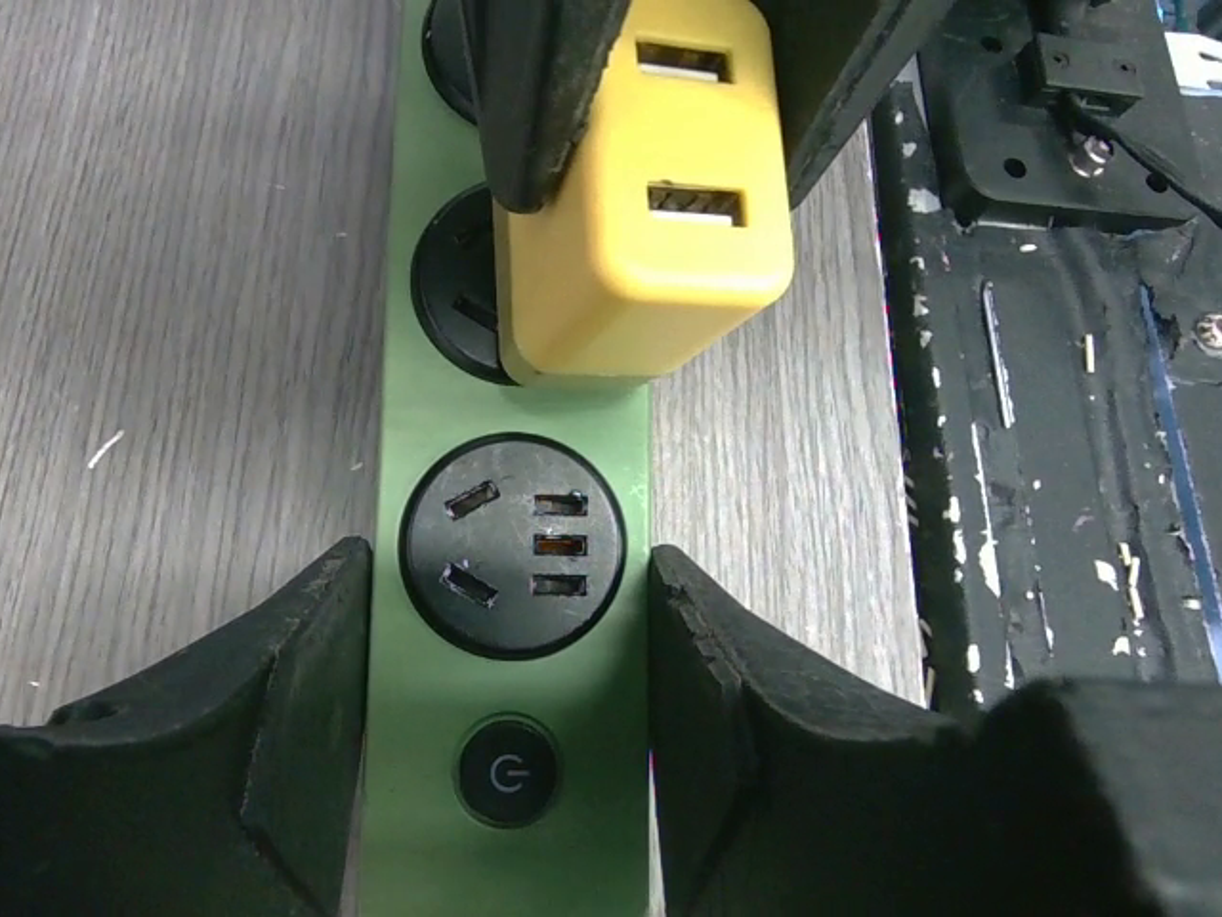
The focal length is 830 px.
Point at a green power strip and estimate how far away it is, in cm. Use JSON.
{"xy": [445, 864], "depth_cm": 12.1}
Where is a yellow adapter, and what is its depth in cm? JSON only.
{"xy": [653, 256], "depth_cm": 9.0}
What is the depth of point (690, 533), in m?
0.179
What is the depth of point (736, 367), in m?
0.193
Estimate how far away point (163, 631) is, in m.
0.160
